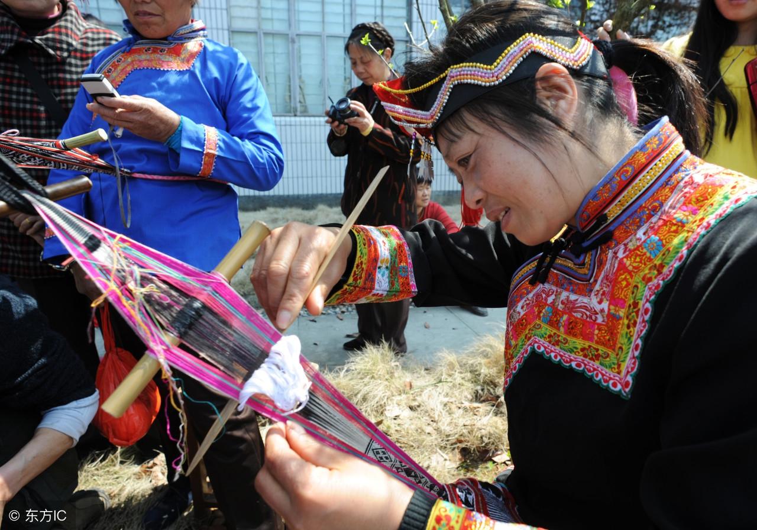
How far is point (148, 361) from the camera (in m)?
0.875
